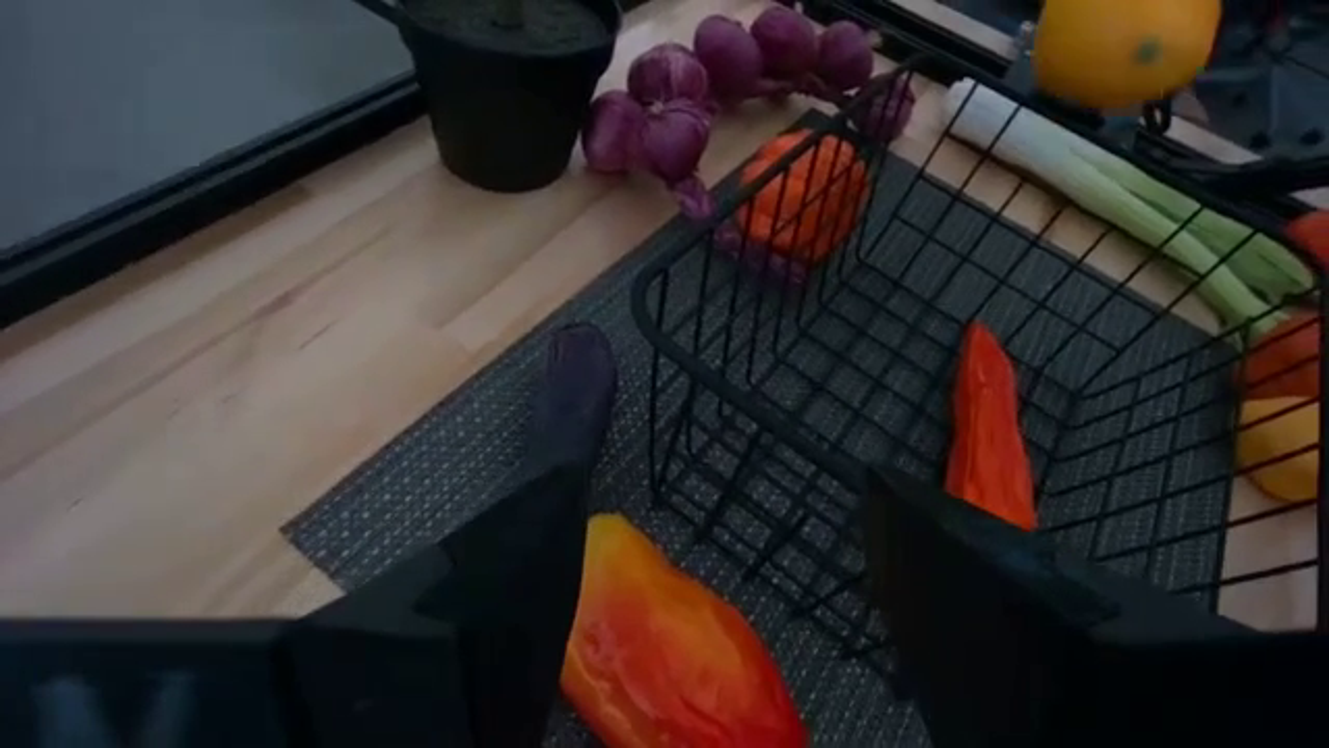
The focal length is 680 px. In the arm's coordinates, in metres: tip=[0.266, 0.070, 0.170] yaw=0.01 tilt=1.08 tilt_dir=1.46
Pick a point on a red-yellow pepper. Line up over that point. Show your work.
Red-yellow pepper: pixel (671, 682)
Where the gripper would land: (608, 712)
Offset right in the picture ≈ 0.017 m
Offset up in the picture ≈ 0.007 m
Picture right, in the arm's axes = (cos(yaw), sin(yaw)) = (cos(0.01), sin(0.01)) = (1.000, 0.010)
Picture up, in the arm's axes = (-sin(yaw), cos(yaw)) = (-0.010, 1.000)
Move = offset right · picture right + offset up · picture up = 0.017 · (1.000, 0.010) + 0.007 · (-0.010, 1.000) = (0.017, 0.007) m
Target = tip + move = (0.266, 0.070) + (0.017, 0.007) = (0.283, 0.077) m
Length of the move = √(0.017² + 0.007²) = 0.018 m
Already lined up (within 0.02 m)? 0.018 < 0.02, so yes
